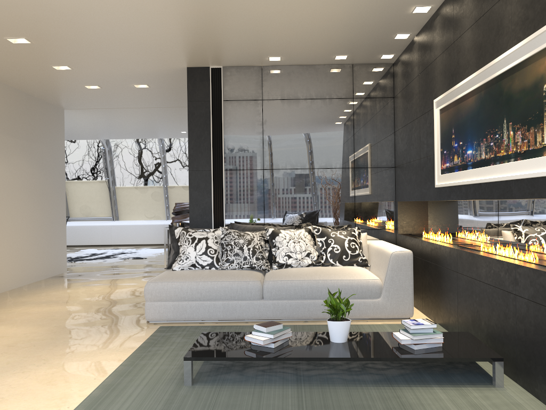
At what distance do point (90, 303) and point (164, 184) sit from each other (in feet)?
27.0

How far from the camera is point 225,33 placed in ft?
15.9

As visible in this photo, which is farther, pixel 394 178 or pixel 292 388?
pixel 394 178

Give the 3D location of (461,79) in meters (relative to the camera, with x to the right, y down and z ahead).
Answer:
(1.50, -0.99, 3.76)

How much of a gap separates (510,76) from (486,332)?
5.79 feet

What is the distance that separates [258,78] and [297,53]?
69cm

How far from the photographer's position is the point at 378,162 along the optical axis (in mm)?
5951

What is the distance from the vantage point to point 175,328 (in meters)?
4.42

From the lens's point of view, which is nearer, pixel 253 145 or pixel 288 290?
pixel 288 290

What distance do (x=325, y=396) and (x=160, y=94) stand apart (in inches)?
230

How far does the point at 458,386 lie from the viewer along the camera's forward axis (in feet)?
9.59

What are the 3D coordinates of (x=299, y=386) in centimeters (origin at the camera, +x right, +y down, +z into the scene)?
(16, 113, 296)

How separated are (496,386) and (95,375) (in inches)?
103

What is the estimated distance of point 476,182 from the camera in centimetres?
345

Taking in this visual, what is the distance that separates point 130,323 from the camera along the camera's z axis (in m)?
4.68

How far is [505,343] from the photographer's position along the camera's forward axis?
3.10 metres

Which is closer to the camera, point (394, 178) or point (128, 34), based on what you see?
point (128, 34)

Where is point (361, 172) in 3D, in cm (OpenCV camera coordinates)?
(112, -41, 595)

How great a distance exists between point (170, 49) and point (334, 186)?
2527 mm

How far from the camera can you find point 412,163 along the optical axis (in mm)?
5174

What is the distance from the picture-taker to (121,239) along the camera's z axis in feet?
44.7

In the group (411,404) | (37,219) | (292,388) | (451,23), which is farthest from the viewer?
(37,219)

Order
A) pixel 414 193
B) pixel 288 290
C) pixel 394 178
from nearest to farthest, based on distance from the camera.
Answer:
pixel 288 290
pixel 414 193
pixel 394 178
